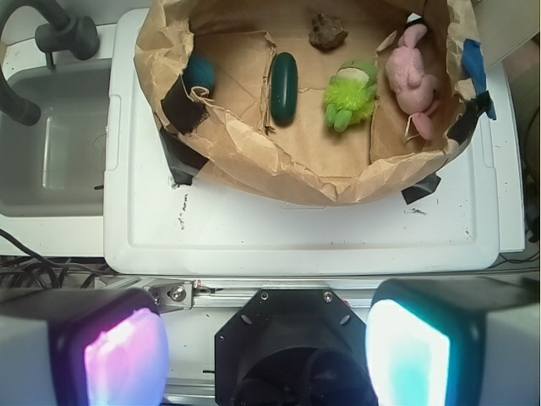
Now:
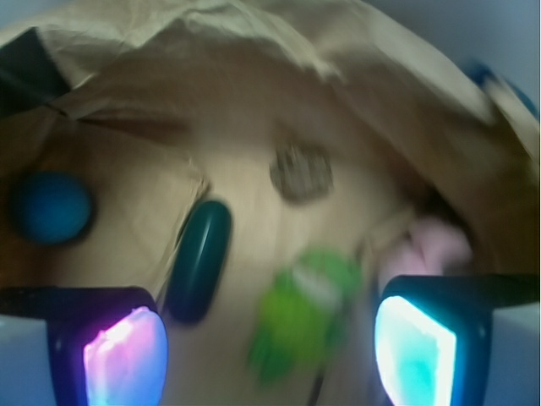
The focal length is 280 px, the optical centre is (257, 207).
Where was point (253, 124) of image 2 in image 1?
[293, 13]
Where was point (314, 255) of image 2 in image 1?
[347, 62]
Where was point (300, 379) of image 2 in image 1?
[359, 143]
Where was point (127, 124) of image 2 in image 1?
[221, 31]
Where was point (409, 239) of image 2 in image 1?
[397, 44]
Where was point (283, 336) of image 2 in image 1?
[343, 101]
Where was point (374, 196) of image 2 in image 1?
[373, 40]
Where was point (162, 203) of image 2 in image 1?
[253, 67]
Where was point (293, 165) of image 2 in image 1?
[323, 21]
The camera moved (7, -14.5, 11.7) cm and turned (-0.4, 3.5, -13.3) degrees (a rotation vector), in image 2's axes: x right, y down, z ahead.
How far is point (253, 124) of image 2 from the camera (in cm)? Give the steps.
In image 1: (293, 13)
Lens distortion: too large to triangulate
Depth ≈ 17.3 cm
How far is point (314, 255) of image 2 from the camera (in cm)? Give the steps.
In image 1: (347, 62)
Lens distortion: small
Corrected for the turn = (347, 62) rotated by (0.4, -3.5, 13.3) degrees = (359, 85)
Disparity in y = 85 - 255 = -170 px
Pixels from centre = 85 - 207 = -122 px
Depth = (focal length × move down - pixels from centre × move ahead) / disparity = (280 × (-14.5) - (-122) × 11.7) / (-170) = (-4060 - (-1427.4)) / (-170) = -2632.6 / (-170) = 15.5 cm
